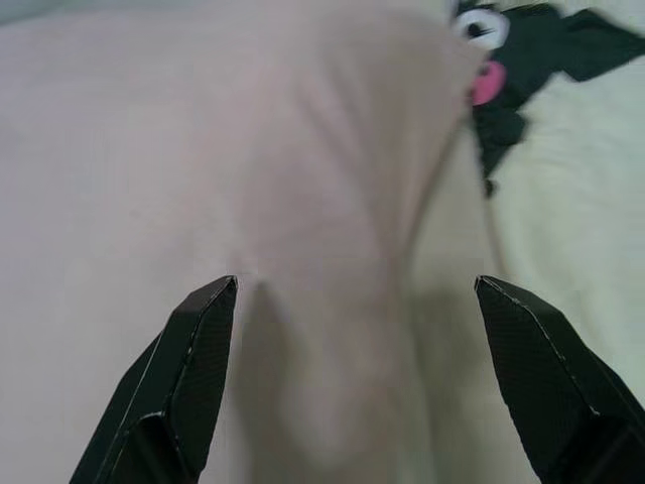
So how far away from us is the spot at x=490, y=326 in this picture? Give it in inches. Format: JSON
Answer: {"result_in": 4.2}
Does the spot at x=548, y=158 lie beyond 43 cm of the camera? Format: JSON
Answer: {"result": false}
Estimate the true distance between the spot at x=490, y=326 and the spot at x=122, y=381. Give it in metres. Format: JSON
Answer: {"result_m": 0.086}
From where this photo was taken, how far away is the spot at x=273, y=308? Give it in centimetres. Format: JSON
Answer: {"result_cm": 12.7}
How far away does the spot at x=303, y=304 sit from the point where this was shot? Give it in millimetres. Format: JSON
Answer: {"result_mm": 132}
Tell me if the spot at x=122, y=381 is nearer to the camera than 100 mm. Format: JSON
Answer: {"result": true}
